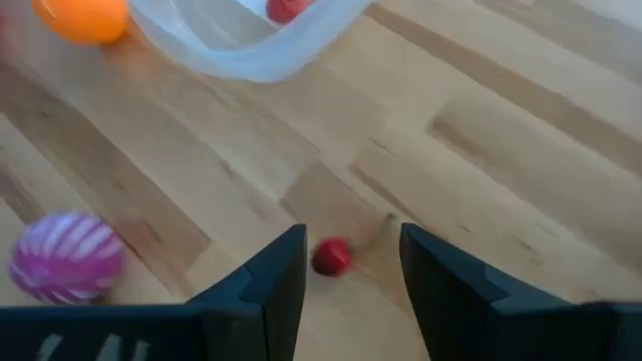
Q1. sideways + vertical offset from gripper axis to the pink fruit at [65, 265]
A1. Left: 15.8 cm, then down: 5.1 cm

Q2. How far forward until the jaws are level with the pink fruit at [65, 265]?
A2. ~5.7 cm

